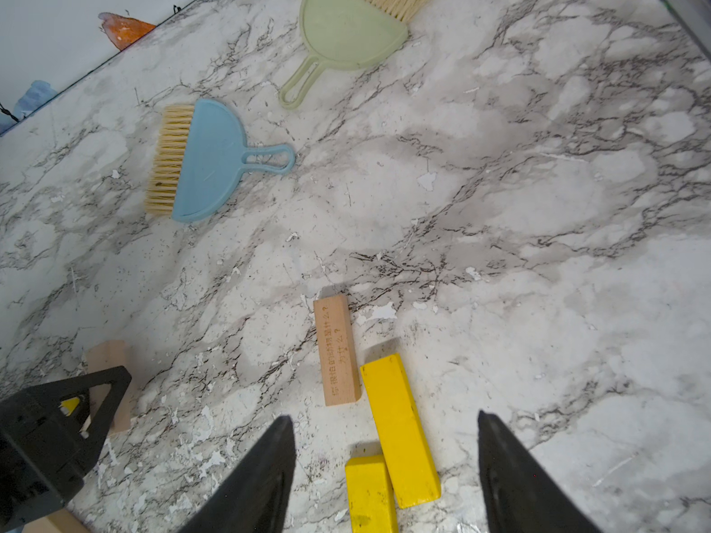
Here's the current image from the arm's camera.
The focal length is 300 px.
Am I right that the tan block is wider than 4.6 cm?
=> No
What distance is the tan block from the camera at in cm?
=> 23.4 cm
